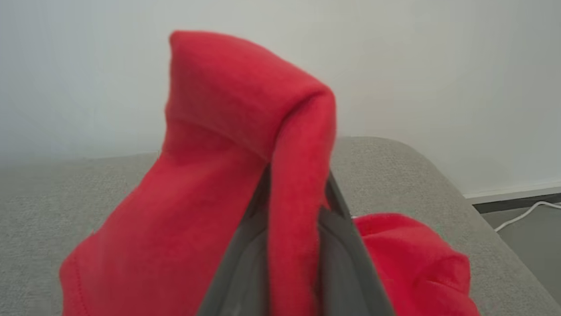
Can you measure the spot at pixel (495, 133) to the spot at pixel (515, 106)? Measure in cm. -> 6.0
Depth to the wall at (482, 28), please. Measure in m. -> 0.485
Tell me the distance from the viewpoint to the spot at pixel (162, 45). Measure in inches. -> 18.0
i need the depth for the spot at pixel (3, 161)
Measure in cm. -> 52.2
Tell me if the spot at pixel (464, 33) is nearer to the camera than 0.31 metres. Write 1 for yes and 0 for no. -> 0
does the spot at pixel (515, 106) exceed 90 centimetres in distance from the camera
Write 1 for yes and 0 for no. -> 0
